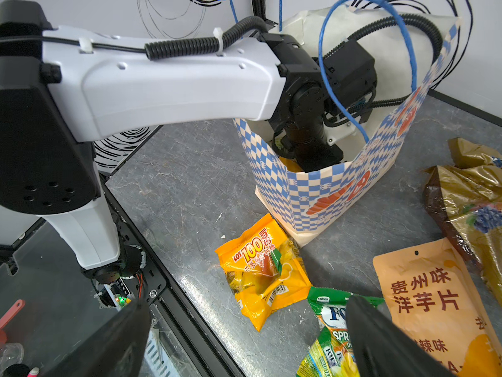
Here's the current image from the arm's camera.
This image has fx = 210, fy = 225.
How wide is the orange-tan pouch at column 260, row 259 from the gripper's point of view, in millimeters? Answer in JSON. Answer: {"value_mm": 137}
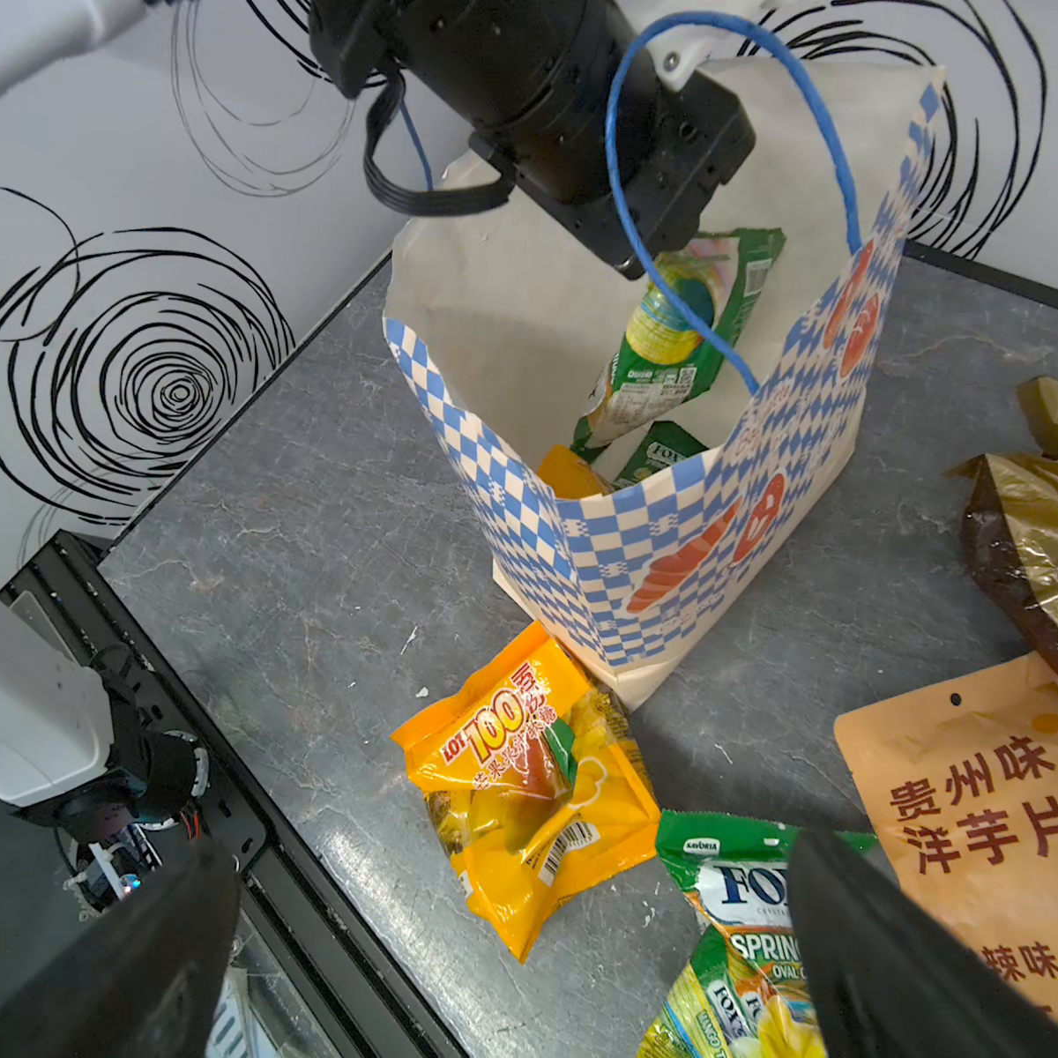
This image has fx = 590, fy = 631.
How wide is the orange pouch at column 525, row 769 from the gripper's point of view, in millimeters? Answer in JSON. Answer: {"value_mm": 137}
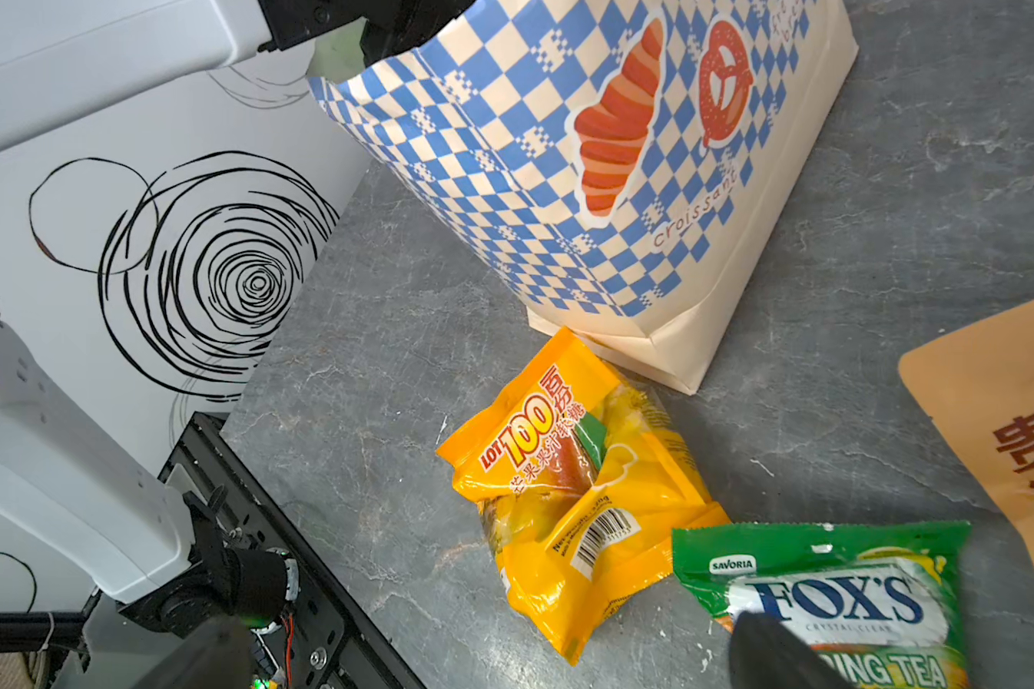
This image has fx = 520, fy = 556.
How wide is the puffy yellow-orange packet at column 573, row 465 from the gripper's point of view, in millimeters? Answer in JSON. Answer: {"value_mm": 144}
